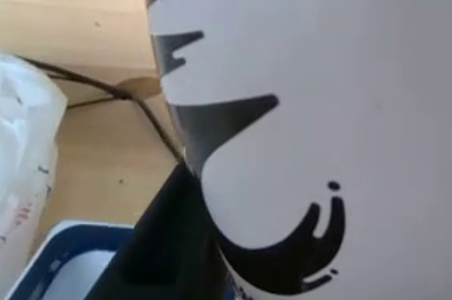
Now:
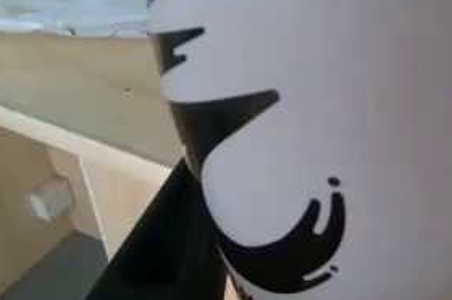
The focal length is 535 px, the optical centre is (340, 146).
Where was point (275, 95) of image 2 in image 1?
moved
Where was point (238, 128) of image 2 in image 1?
on the gripper
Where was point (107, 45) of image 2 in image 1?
out of view
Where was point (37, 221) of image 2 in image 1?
out of view
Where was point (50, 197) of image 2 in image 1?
out of view
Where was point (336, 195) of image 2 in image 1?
moved
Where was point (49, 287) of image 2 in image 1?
out of view
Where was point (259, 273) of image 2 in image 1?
on the gripper
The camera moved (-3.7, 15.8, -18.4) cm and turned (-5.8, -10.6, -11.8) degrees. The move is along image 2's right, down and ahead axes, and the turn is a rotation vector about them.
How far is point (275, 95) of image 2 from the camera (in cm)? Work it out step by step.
Same point in image 1: it moved, so can't triangulate
Depth by eye ≈ 6.4 cm
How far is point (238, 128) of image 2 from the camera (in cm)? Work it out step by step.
Same point in image 1: it moves with the camera, so can't triangulate
Depth by eye ≈ 6.8 cm
